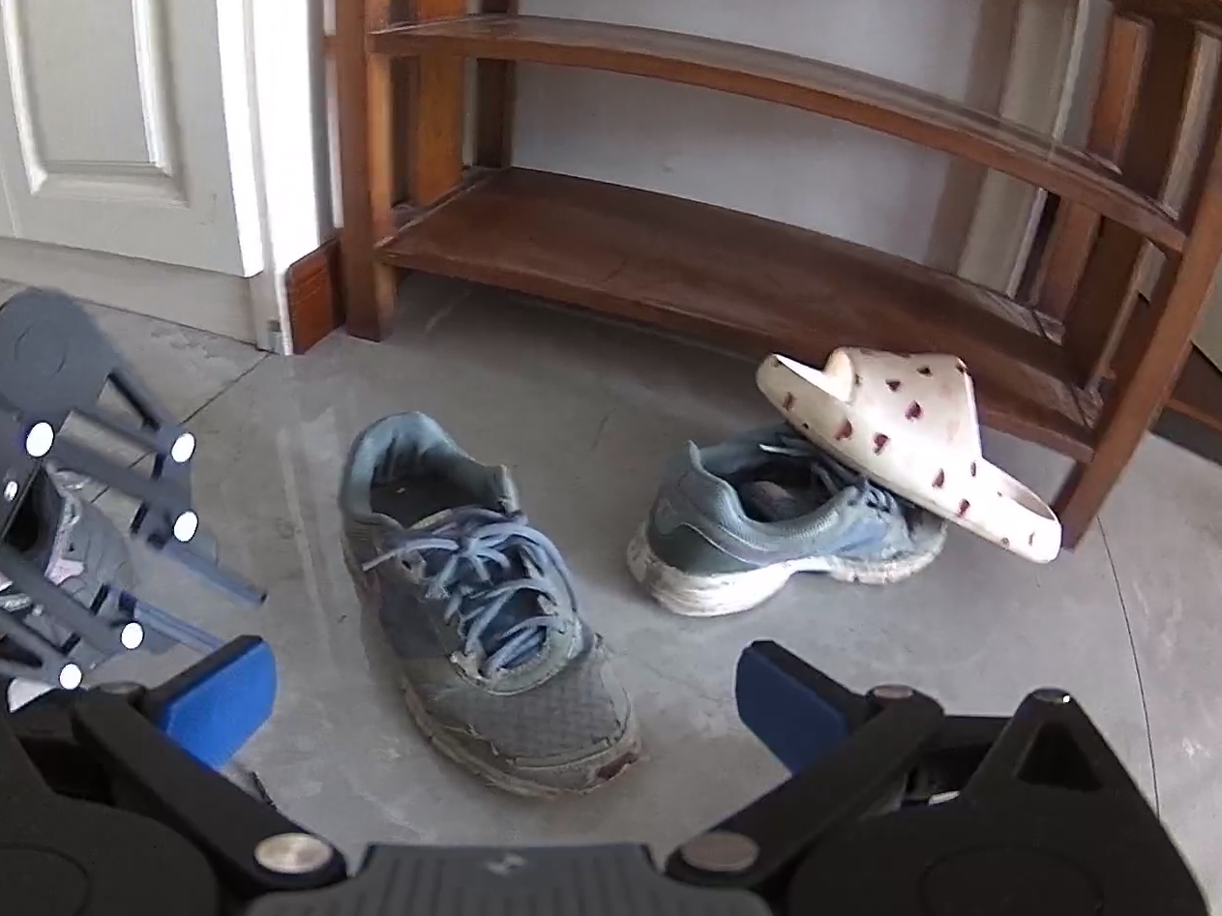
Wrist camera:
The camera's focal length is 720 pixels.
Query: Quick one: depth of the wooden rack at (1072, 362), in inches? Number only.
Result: 21.9
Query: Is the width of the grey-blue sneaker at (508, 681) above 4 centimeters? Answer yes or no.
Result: Yes.
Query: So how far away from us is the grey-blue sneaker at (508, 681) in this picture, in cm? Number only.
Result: 33.7
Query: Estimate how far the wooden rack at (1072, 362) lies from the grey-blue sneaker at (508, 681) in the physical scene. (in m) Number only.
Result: 0.629
